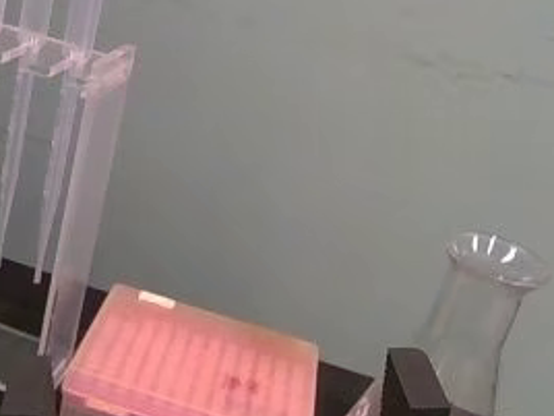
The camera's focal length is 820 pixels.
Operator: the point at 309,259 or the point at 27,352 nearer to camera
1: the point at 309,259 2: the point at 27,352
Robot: 2
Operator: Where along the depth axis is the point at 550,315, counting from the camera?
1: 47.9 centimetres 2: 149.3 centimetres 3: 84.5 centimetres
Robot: 3
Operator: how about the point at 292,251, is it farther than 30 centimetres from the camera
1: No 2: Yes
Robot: 2
